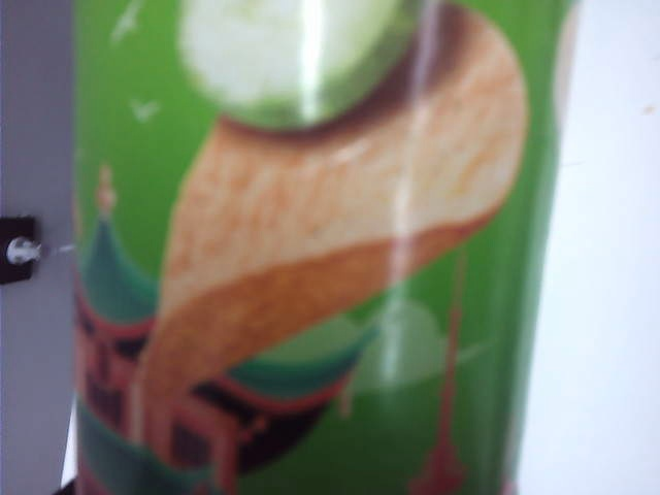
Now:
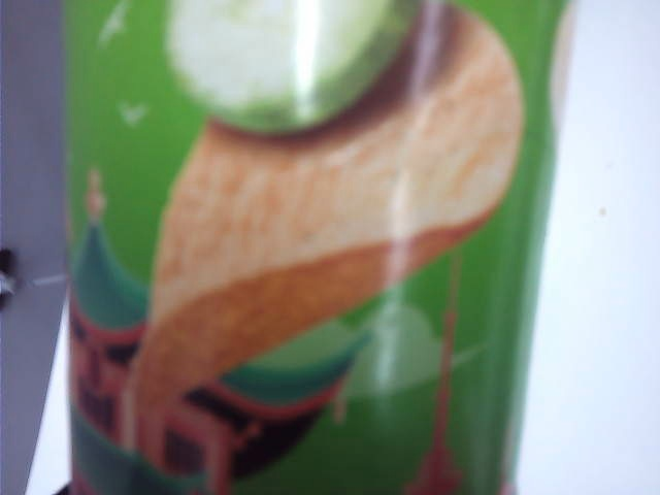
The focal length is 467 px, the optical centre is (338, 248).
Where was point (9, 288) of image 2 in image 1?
[36, 254]
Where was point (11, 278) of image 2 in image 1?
[37, 245]
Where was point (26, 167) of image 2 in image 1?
[42, 133]
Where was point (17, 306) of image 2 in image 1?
[42, 274]
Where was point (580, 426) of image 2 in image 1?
[622, 341]
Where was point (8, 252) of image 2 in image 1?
[32, 219]
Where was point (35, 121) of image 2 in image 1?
[47, 85]
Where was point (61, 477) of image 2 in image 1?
hidden
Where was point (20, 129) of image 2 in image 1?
[33, 94]
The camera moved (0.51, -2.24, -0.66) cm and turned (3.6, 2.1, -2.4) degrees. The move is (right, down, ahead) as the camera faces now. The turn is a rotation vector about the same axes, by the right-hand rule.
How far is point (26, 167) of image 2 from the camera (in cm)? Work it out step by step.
In image 1: (42, 133)
Lens distortion: small
With the camera's turn undone = (42, 133) rotated by (-3.6, -2.1, 2.4) degrees = (27, 149)
Shift in y = 149 - 167 = -18 px
Pixels from centre = 149 - 248 = -99 px
Depth = (focal length * move down - pixels from centre * move ahead) / shift = (467 * (-2.24) - (-99) * (-0.66)) / (-18) = (-1046.08 - 65.34) / (-18) = -1111.42 / (-18) = 61.7 cm
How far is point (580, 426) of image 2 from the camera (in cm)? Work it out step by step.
In image 1: (622, 341)
Lens distortion: small
With the camera's turn undone = (622, 341) rotated by (-3.6, -2.1, 2.4) degrees = (598, 381)
Shift in y = 381 - 426 = -45 px
Pixels from centre = 381 - 248 = 133 px
Depth = (focal length * move down - pixels from centre * move ahead) / shift = (467 * (-2.24) - 133 * (-0.66)) / (-45) = (-1046.08 - (-87.78)) / (-45) = -958.3 / (-45) = 21.3 cm
